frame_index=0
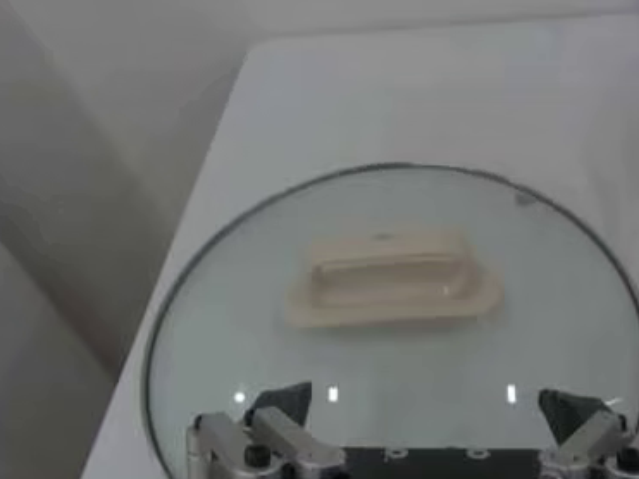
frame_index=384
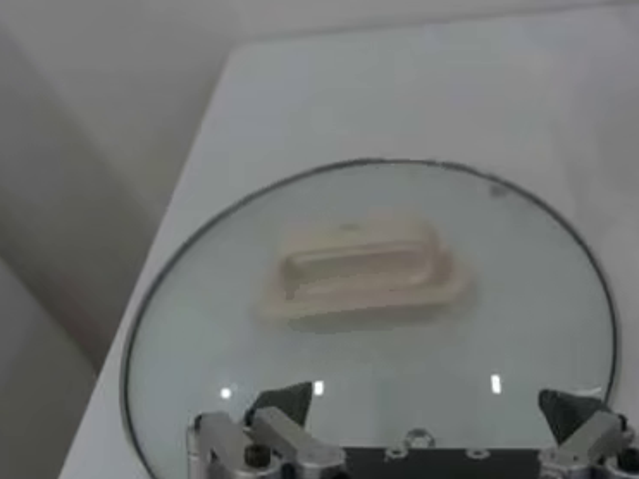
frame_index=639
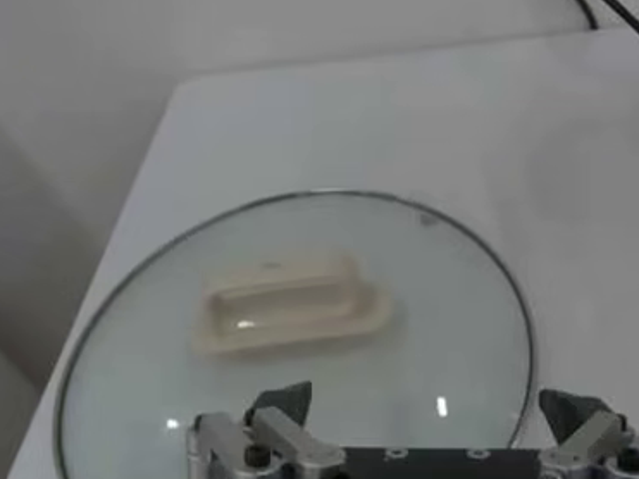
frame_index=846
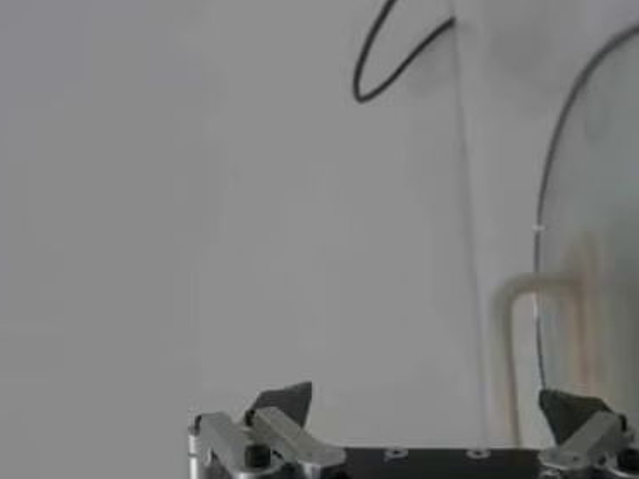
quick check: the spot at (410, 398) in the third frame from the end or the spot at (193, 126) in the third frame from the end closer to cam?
the spot at (410, 398) in the third frame from the end

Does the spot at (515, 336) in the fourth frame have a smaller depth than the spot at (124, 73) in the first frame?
yep

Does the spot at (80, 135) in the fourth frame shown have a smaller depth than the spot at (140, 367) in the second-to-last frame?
nope

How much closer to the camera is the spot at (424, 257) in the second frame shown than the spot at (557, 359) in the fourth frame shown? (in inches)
2 inches

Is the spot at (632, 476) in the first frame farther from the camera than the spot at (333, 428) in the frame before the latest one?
nope

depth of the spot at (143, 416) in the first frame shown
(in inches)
approx. 12 inches

